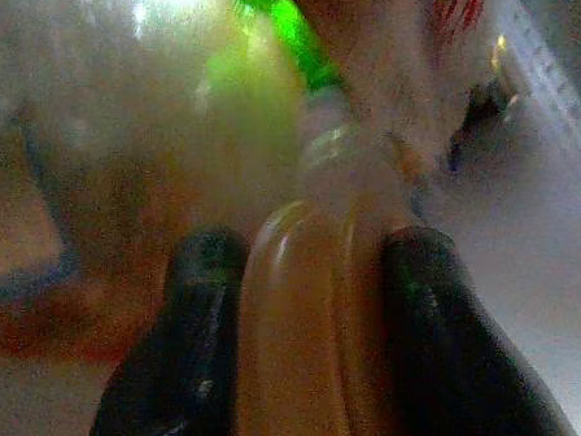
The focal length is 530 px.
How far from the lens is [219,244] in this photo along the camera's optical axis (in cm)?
8.5

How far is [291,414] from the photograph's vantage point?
0.073m

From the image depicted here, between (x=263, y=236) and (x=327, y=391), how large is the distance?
2.9cm

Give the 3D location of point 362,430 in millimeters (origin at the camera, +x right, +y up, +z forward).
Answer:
(10, -28, 70)

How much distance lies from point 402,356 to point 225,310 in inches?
0.99

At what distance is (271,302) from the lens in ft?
0.269

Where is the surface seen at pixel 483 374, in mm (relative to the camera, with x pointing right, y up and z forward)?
(22, -18, 61)

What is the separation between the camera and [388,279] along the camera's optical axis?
8.3cm

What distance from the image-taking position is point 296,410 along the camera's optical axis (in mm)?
73

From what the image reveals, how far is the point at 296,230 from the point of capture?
9.1 cm

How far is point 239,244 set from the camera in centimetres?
8.8

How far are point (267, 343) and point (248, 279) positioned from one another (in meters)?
0.011

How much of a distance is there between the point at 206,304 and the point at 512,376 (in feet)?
0.129

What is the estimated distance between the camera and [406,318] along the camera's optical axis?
7.4cm

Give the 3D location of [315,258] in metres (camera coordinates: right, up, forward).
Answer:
(0.004, -0.007, 0.086)

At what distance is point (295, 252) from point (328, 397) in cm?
2.4

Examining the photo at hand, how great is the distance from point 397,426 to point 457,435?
0.013 m

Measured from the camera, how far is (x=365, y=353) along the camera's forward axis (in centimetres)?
7.6
